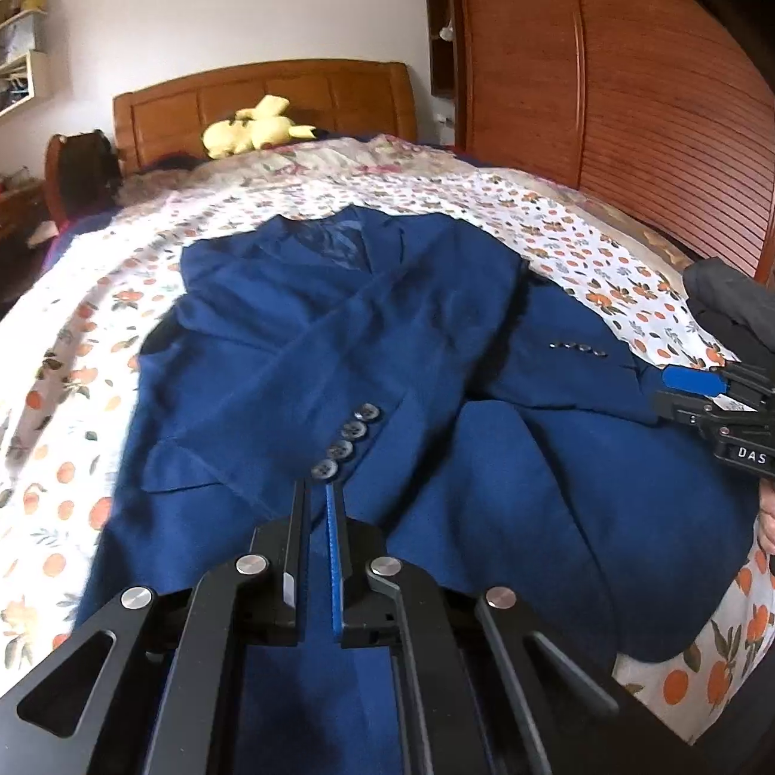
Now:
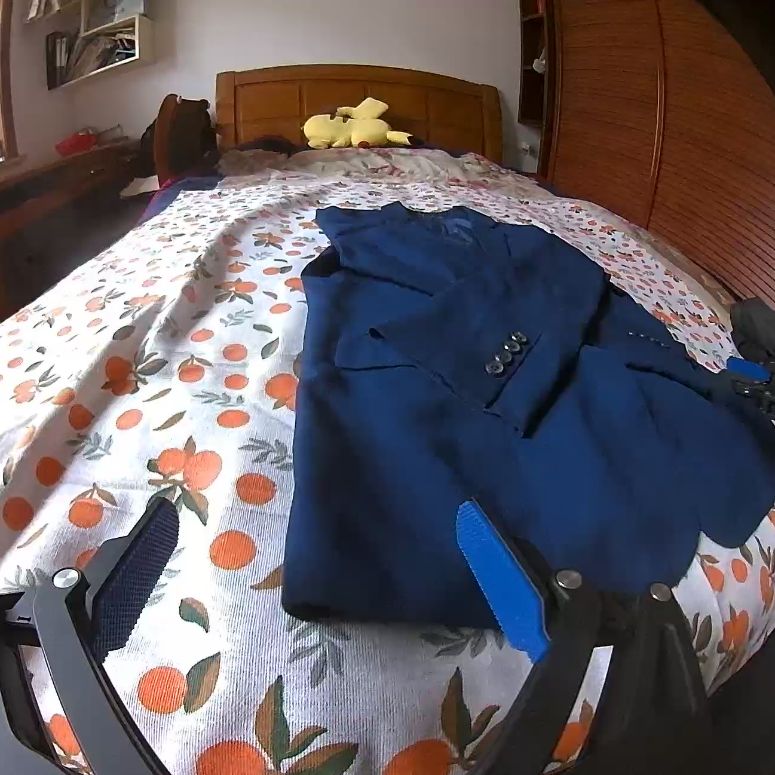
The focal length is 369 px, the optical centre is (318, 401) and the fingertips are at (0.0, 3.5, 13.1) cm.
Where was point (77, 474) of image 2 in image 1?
out of view
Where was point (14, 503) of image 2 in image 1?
out of view
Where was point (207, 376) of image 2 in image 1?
[42, 507]
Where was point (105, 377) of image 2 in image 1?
out of view
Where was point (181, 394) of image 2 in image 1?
[20, 533]
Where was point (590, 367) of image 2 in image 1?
[471, 436]
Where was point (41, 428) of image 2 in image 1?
out of view
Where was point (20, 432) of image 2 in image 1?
out of view
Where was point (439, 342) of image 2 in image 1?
[254, 443]
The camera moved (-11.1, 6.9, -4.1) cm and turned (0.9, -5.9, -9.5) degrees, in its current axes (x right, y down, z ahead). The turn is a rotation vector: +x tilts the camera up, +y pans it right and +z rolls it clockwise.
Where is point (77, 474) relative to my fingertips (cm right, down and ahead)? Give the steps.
Match in image 1: out of view, so can't triangulate
Depth by eye ≈ 18.7 cm
Right of the camera ≈ -14.7 cm
Down from the camera ≈ 4.5 cm
From the fingertips = (right, down, depth) - fingertips = (-14.7, 4.5, 18.7) - (0.0, 3.5, 13.1) = (-14.7, 1.0, 5.6) cm
Between the fingers? no
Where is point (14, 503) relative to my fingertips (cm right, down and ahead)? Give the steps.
Match in image 1: out of view, so can't triangulate
Depth by eye ≈ 15.4 cm
Right of the camera ≈ -17.7 cm
Down from the camera ≈ 6.0 cm
From the fingertips = (right, down, depth) - fingertips = (-17.7, 6.0, 15.4) - (0.0, 3.5, 13.1) = (-17.7, 2.5, 2.3) cm
Between the fingers? no
